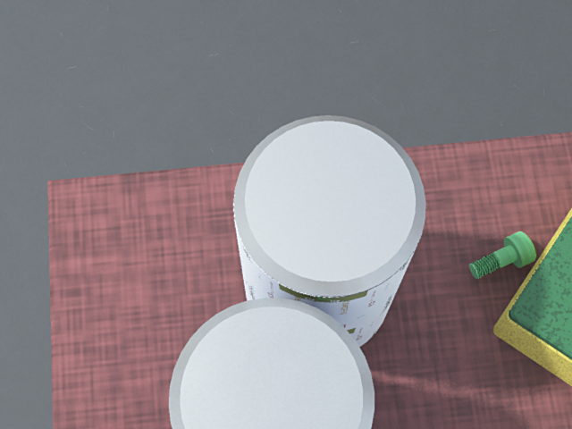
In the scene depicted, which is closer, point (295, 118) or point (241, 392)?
point (241, 392)

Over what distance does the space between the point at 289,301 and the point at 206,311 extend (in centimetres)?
12.7

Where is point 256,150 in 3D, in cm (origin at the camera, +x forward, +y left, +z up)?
(33.2, 1.0, 2.2)

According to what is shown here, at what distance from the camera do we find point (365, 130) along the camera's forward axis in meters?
0.33

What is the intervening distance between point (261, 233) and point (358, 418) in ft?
0.23

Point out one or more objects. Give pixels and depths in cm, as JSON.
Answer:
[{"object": "bolt", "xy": [509, 254], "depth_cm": 43.3}]

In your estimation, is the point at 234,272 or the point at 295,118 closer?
the point at 234,272

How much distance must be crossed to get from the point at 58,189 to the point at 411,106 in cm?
91.1

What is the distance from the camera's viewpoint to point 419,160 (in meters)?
0.46

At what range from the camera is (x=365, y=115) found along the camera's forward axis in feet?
4.29

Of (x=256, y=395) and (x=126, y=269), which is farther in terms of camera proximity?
(x=126, y=269)

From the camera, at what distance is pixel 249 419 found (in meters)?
0.30

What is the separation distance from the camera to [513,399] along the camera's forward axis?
423 mm

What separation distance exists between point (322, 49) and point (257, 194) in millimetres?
1041

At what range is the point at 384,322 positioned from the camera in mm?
434

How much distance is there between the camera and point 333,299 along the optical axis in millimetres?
321

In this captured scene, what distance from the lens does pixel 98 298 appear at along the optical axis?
43.7cm

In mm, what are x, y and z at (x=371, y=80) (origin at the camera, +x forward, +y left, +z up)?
(1323, -118, 185)
